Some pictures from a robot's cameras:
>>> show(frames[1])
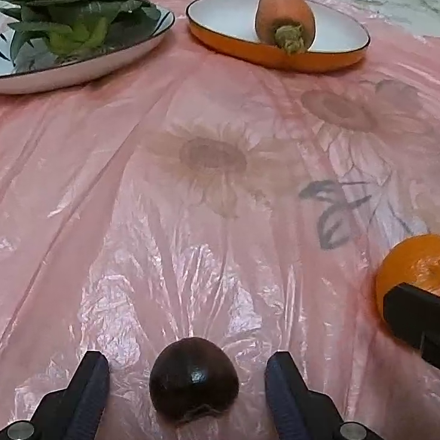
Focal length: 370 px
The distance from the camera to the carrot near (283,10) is 0.221 m.
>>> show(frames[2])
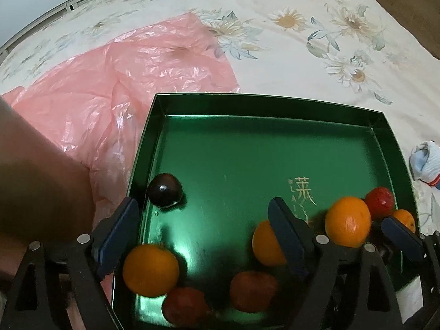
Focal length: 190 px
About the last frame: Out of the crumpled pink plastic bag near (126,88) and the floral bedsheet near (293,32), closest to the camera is the crumpled pink plastic bag.
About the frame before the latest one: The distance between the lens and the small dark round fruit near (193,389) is 0.105 m.
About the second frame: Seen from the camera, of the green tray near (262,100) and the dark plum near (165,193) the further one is the green tray.
